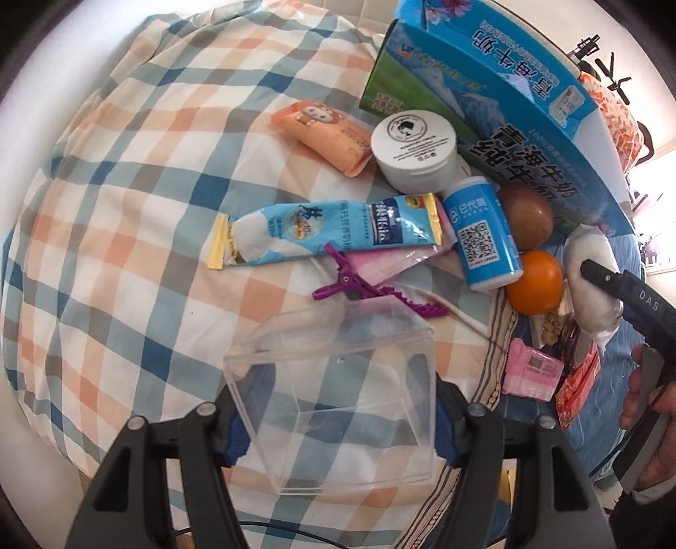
**Give me the range from the camera to the spot at column 448, row 433.
1) 1.8 centimetres
2) 12.1 centimetres
3) 6.4 centimetres
4) 3.4 centimetres**
3)

**How far off is the spot at column 448, row 437 from the spot at column 177, row 431?
1) 72.0 centimetres
2) 8.4 centimetres
3) 17.2 centimetres
4) 35.2 centimetres**
2)

**the spot at column 177, row 431 further than 10 centimetres from cam
1) Yes
2) No**
2)

**Of the spot at column 448, row 437 and the spot at column 243, row 324, which one is farther from the camera?
1) the spot at column 448, row 437
2) the spot at column 243, row 324**
2)

**How far is the spot at column 298, row 214 from me, looking through this camera?
1) 35.8 centimetres
2) 19.3 centimetres**
2)

**What's the depth of the spot at column 361, row 260 in this frame?
1) 19.8 centimetres
2) 10.4 centimetres
3) 5.5 centimetres**
1)

**The spot at column 434, row 278 is how far from the camera?
1) 44.1 centimetres
2) 9.9 centimetres
3) 93.1 centimetres
4) 20.9 centimetres**
4)

